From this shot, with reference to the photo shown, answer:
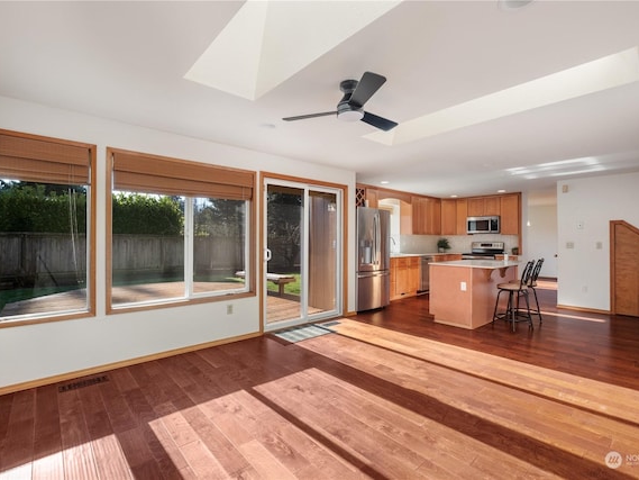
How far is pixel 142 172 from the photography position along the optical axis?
134 inches

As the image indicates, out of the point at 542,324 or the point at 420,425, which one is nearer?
the point at 420,425

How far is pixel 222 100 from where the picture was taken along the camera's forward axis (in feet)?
8.97

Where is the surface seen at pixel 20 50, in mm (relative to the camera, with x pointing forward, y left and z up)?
(2085, 1864, 1187)

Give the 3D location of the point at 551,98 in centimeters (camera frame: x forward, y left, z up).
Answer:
(262, -192, 117)

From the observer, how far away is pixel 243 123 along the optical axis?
10.6 feet

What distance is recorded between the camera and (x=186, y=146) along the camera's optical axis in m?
3.72

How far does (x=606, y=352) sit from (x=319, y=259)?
12.3 ft

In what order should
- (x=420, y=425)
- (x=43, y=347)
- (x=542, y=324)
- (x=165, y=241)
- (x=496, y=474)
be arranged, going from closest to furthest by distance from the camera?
(x=496, y=474) < (x=420, y=425) < (x=43, y=347) < (x=165, y=241) < (x=542, y=324)

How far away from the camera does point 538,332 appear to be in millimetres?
4348

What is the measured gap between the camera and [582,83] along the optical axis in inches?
96.9

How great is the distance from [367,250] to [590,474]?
415cm

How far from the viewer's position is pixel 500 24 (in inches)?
66.7

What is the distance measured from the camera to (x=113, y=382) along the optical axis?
2.92 m

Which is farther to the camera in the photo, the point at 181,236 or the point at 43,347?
the point at 181,236

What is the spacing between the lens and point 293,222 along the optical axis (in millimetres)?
4799

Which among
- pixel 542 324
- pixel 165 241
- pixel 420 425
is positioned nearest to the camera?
pixel 420 425

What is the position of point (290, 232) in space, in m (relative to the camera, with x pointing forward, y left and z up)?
(4.75, 0.42, 0.12)

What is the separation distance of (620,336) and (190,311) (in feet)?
17.9

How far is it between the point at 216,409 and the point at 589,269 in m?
6.44

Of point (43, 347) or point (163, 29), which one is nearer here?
point (163, 29)

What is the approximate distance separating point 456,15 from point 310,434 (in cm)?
256

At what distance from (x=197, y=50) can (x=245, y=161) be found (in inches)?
84.9
